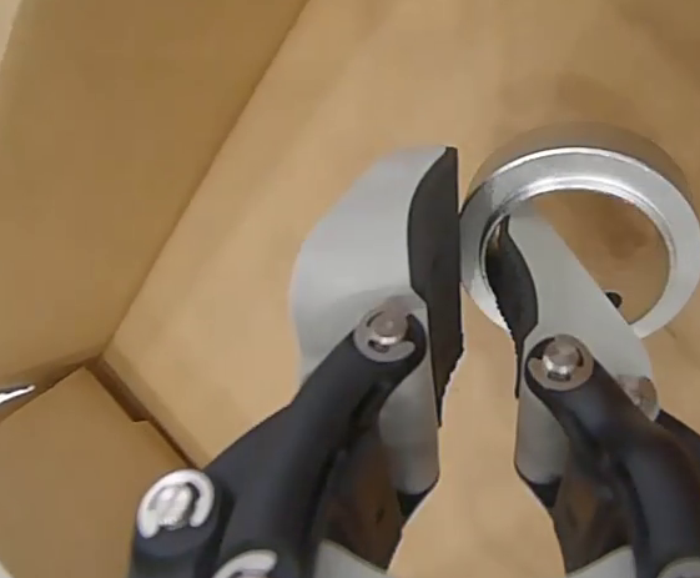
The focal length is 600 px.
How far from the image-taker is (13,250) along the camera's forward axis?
0.665 feet

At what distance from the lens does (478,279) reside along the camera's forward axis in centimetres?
12.4

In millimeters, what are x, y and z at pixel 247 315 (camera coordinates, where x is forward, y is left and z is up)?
(222, 35, -9)

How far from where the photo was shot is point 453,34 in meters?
0.14

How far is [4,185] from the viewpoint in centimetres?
17.8

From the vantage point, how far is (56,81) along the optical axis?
15.4 cm

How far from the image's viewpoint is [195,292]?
9.24 inches

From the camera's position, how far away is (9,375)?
265 mm

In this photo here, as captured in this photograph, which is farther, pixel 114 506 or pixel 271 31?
pixel 114 506

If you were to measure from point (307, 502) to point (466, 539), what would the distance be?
148 millimetres

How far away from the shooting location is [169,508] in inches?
3.19

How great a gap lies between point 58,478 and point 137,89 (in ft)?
0.55

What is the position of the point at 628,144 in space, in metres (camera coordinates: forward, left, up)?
(0.106, -0.053, 0.028)

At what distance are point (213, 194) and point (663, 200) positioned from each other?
150mm

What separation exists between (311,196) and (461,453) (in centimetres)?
9.2

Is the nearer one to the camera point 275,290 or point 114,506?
point 275,290

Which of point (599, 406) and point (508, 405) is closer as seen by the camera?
point (599, 406)

